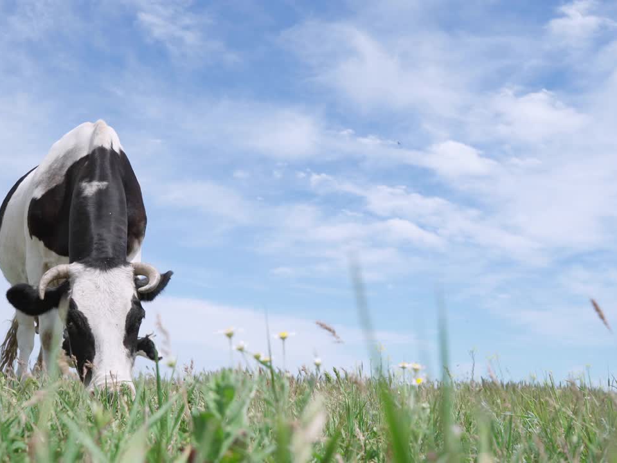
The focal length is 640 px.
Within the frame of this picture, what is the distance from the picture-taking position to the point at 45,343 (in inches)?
357

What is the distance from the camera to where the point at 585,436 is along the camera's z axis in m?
2.80

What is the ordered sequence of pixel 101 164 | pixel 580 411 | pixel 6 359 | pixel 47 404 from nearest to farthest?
pixel 47 404, pixel 580 411, pixel 101 164, pixel 6 359

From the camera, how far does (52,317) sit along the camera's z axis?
890 centimetres

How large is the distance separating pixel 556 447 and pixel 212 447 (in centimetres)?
192

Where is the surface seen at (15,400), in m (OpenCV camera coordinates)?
(-1.62, 0.94, 3.54)

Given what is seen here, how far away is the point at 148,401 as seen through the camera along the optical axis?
143 inches

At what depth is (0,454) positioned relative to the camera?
1.77 metres

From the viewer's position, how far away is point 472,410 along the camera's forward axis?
361 cm

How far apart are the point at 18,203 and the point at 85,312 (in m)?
5.31

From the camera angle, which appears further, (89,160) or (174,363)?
(89,160)

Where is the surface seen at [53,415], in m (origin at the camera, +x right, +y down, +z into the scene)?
(-1.13, 0.81, 2.82)

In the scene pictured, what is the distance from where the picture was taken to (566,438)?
292 centimetres

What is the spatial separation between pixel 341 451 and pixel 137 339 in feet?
15.1

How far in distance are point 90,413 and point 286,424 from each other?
2.00 meters

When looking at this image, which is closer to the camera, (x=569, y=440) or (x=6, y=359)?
(x=569, y=440)

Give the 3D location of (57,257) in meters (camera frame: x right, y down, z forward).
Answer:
(-3.75, 0.39, 9.57)

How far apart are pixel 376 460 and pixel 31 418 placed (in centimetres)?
145

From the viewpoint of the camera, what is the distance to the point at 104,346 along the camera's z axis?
6.20 meters

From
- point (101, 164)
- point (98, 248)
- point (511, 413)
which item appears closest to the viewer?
point (511, 413)

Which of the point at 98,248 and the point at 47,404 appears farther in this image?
the point at 98,248

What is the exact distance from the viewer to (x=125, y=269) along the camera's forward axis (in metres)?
7.17

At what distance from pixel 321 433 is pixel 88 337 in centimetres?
429
